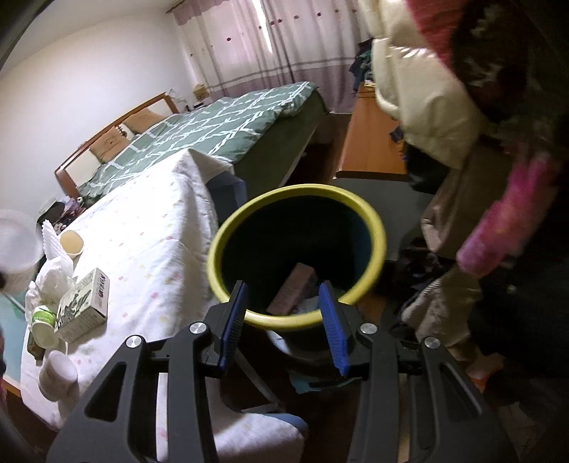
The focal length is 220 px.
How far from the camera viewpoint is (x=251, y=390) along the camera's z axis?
64.3 centimetres

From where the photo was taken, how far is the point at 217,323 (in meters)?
0.08

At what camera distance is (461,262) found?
0.17m

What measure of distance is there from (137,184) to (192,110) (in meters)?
3.27

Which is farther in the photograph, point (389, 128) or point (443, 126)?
point (389, 128)

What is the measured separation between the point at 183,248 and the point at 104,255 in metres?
0.19

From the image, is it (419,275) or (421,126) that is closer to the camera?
(421,126)

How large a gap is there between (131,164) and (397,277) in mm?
2000

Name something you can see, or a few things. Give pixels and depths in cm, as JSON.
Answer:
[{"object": "white dotted cloth", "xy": [149, 232], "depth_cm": 29.0}, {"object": "pinkish carton", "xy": [293, 289], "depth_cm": 41.0}]

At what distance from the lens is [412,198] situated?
0.53 m

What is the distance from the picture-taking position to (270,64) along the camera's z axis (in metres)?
2.28

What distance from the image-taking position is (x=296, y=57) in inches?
83.62

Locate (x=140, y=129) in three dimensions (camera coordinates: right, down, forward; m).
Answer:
(-1.730, -1.265, 2.038)

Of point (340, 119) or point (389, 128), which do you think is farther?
point (340, 119)

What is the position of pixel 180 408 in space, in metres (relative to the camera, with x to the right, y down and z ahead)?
(-0.027, 0.047, 0.039)

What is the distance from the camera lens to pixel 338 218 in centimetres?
34.2

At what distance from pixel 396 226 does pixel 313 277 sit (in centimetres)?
37.4

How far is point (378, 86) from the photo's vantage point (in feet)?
0.90
